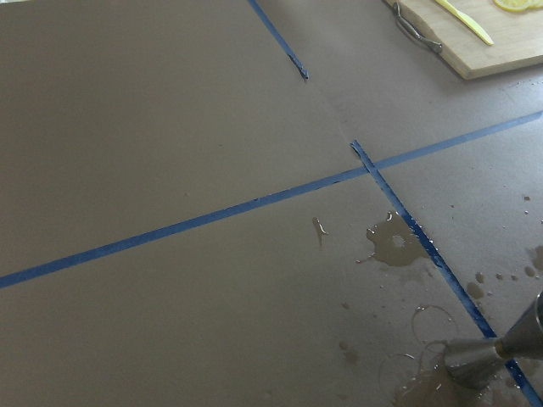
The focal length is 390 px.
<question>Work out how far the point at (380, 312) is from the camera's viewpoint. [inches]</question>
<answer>13.4 inches</answer>
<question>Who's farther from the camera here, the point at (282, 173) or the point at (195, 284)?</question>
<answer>The point at (282, 173)</answer>
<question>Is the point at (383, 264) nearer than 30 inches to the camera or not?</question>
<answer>Yep</answer>
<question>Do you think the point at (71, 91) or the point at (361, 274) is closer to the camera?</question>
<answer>The point at (361, 274)</answer>
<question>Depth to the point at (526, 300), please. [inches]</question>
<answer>14.3 inches</answer>
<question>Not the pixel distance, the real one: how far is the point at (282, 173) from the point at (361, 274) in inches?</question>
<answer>5.1 inches</answer>
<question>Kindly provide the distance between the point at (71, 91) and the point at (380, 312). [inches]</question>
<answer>15.6 inches</answer>
